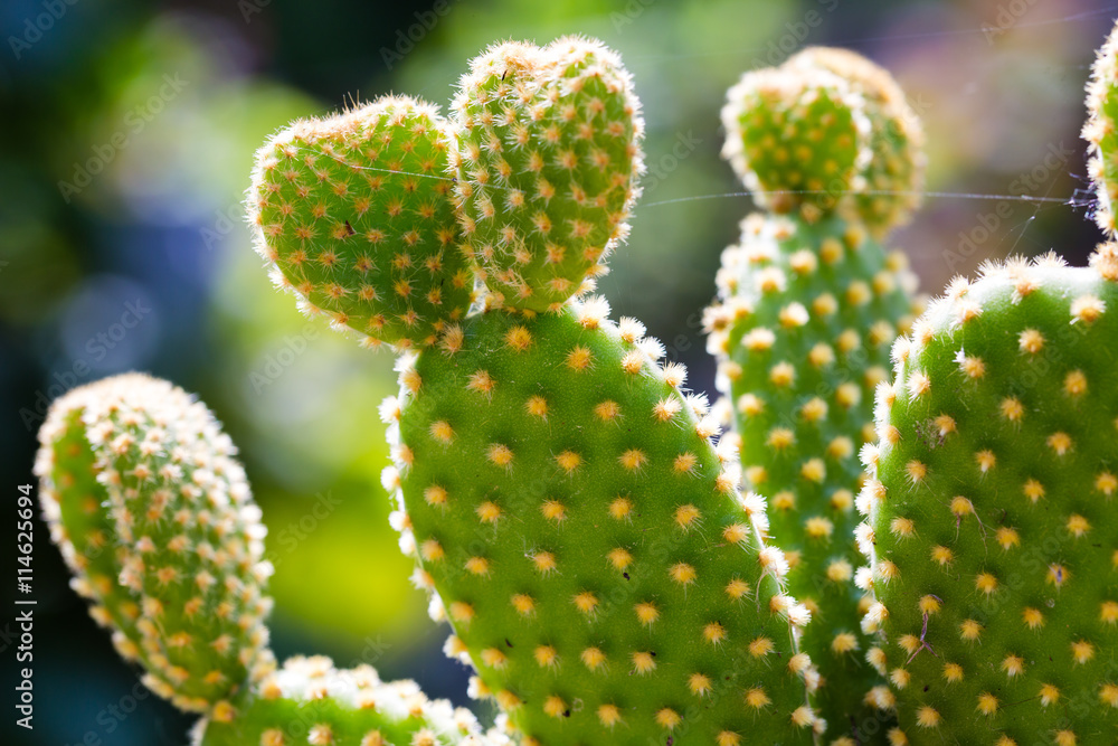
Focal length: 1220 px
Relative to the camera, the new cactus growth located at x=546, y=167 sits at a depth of 13.6cm.
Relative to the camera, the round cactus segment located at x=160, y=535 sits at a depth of 16.1cm.
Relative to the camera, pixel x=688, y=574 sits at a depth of 14.4cm.
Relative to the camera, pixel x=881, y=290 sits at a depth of 19.6cm.
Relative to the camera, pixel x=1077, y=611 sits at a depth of 13.5cm.
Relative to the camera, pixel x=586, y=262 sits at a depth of 14.2cm.
